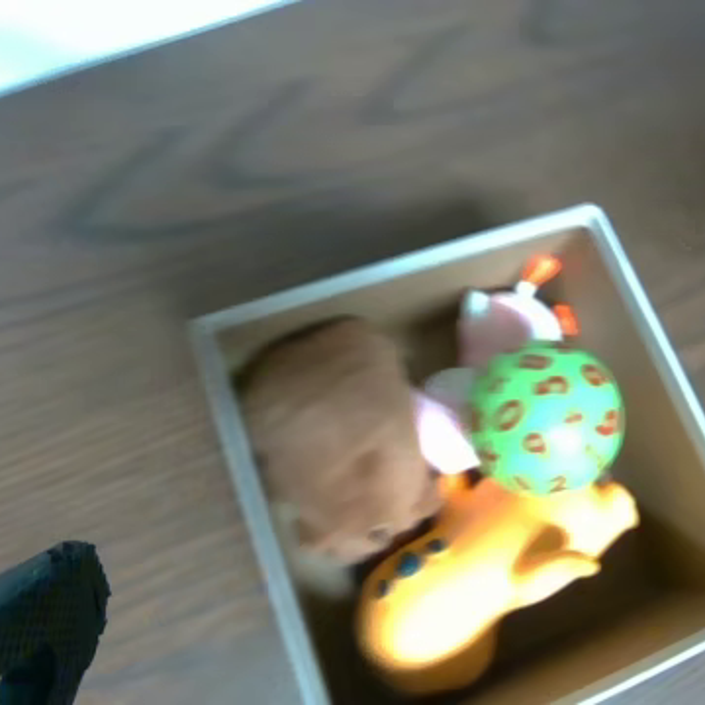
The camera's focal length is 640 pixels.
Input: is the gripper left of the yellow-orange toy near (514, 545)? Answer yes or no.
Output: Yes.
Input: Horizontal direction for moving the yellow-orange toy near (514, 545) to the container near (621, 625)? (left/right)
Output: Right.
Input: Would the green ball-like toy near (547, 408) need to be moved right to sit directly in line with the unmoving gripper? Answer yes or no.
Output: No.
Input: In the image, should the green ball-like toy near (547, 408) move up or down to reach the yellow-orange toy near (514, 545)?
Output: Down.
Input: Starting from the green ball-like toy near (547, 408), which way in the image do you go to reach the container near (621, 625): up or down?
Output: Down.
